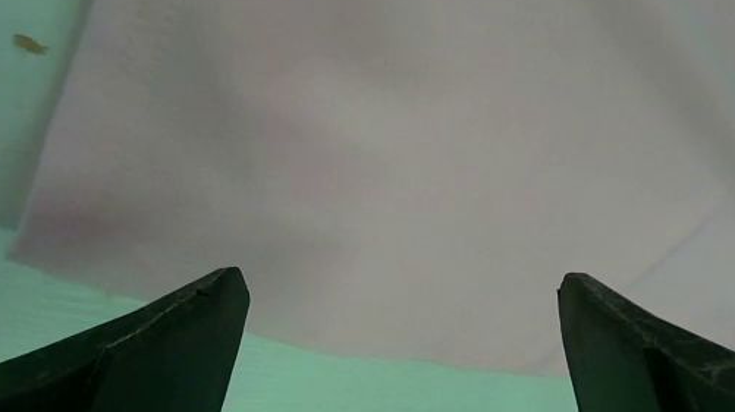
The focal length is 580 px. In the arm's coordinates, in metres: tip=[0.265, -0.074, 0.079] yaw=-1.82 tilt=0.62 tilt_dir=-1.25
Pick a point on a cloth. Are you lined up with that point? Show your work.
Cloth: at (412, 91)
Where the gripper would land if it went straight down: (310, 181)
Gap right in the image ≈ 0.039 m
Gap up in the image ≈ 0.025 m
Image right, in the arm's axes = (cos(yaw), sin(yaw)) = (cos(-1.82), sin(-1.82)) = (-0.247, -0.969)
Image up, in the arm's axes = (-sin(yaw), cos(yaw)) = (0.969, -0.247)
Move = gap right * image right + gap up * image up = 0.039 * (-0.247, -0.969) + 0.025 * (0.969, -0.247) = (0.015, -0.044) m
Goal = tip + move = (0.265, -0.074) + (0.015, -0.044) = (0.280, -0.118) m
Distance to move = sqrt(0.015^2 + (-0.044)^2) = 0.046 m
Lined up (within 0.02 m)? 0.046 >= 0.02, so no
